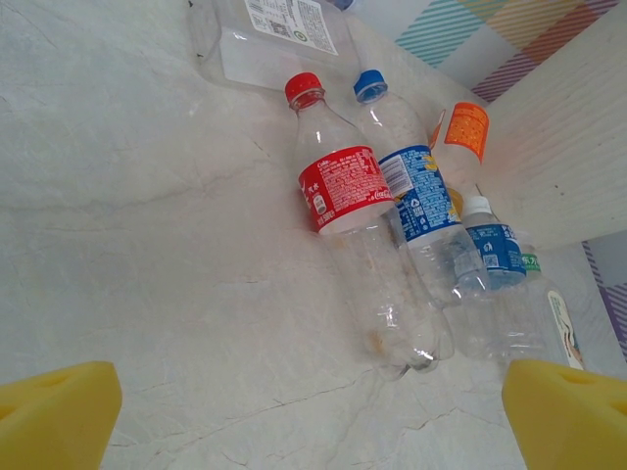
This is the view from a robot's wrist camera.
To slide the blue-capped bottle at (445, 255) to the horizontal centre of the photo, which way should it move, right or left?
left

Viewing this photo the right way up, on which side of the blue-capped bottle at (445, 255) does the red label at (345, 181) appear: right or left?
left

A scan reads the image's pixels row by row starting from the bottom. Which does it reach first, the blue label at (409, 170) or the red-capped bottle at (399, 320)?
the red-capped bottle

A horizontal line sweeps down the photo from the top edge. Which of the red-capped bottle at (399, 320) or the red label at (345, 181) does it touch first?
the red label

